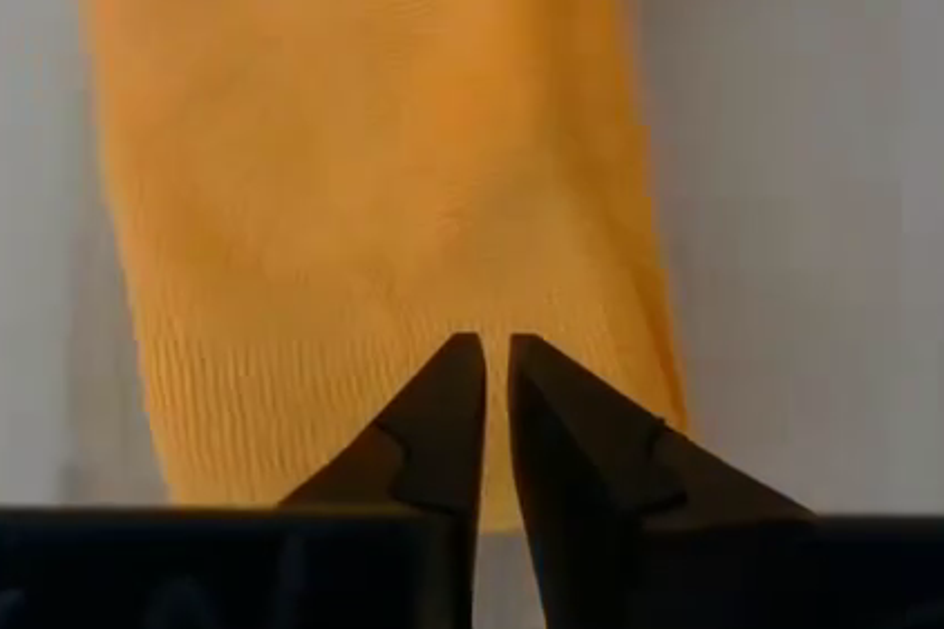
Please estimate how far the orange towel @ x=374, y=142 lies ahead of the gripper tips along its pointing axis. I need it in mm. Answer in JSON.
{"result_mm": 34}
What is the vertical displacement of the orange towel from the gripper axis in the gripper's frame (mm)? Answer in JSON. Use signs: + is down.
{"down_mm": -28}
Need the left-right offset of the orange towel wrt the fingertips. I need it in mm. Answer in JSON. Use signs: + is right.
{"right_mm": -23}
